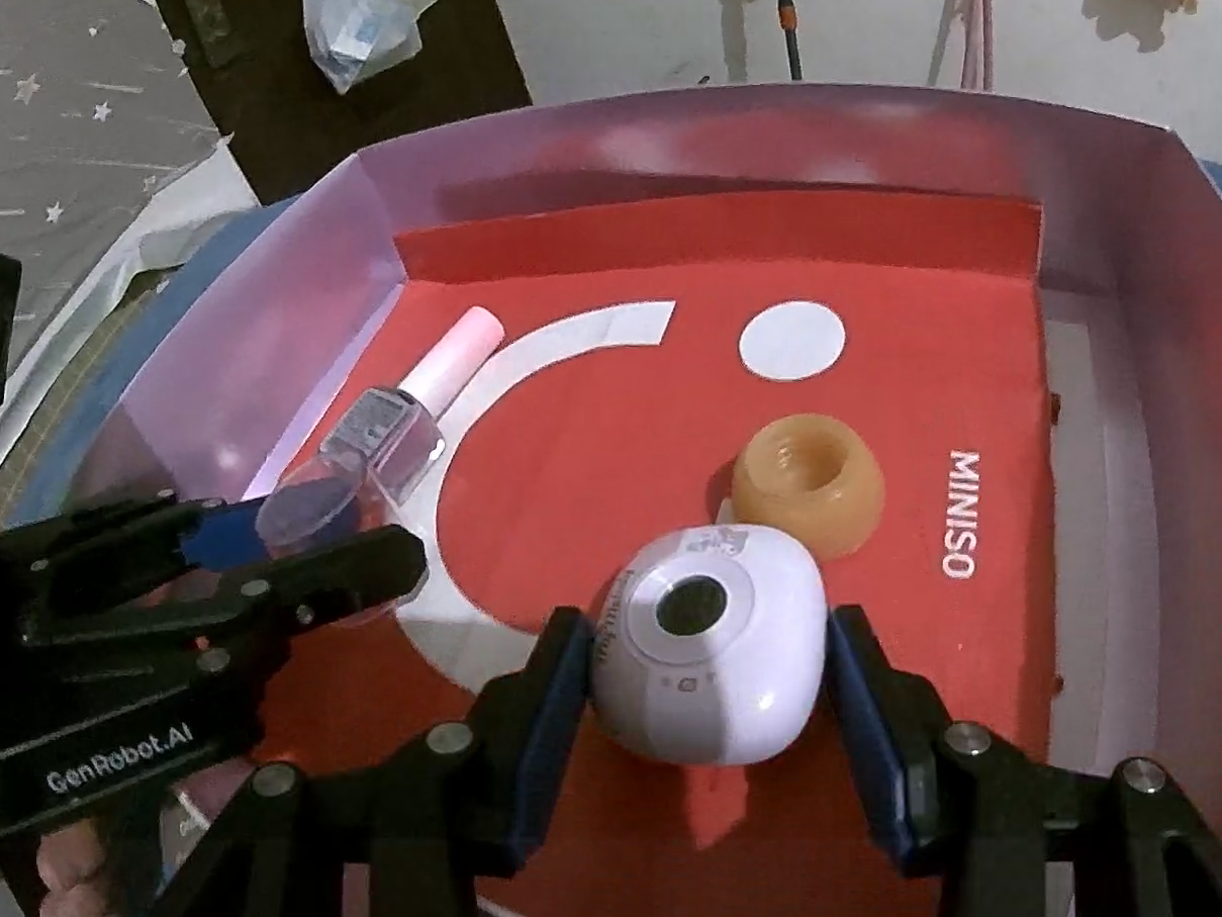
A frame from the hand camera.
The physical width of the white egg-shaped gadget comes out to 4.2 cm.
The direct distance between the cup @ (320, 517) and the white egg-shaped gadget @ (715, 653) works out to 11.2 cm.
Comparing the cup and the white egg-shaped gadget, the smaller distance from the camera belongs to the white egg-shaped gadget.
